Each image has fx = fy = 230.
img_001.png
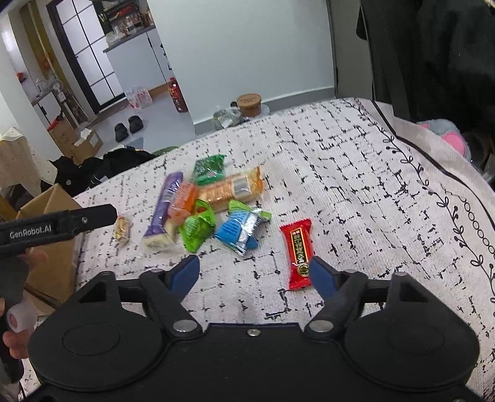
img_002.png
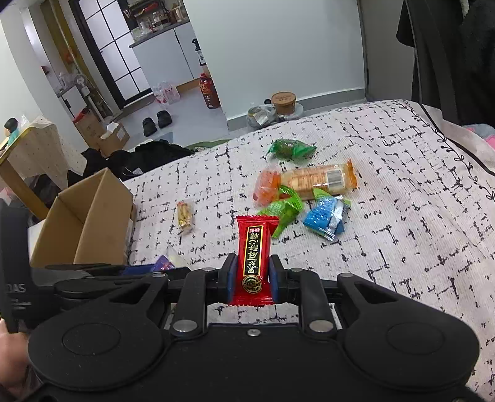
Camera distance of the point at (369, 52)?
40.3 in

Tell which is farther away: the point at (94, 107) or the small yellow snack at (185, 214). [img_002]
the point at (94, 107)

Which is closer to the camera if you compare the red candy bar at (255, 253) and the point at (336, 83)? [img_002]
the red candy bar at (255, 253)

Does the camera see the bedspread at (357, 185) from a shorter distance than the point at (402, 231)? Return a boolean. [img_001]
false

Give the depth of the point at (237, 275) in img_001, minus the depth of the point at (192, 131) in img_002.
-51.6 in

